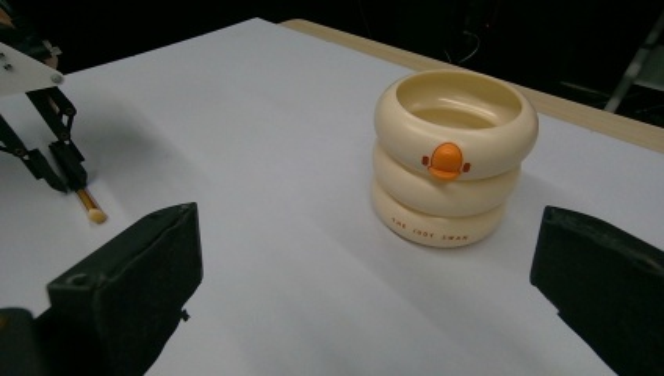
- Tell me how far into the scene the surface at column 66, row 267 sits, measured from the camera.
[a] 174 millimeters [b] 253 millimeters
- b
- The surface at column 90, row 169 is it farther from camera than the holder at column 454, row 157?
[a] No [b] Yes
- b
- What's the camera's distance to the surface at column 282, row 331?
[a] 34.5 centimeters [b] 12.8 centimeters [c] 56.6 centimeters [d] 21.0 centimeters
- d
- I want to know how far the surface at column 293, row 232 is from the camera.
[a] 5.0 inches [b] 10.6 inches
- b
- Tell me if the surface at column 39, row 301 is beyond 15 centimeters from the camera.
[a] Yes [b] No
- a
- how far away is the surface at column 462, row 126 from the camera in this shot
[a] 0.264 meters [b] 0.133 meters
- a
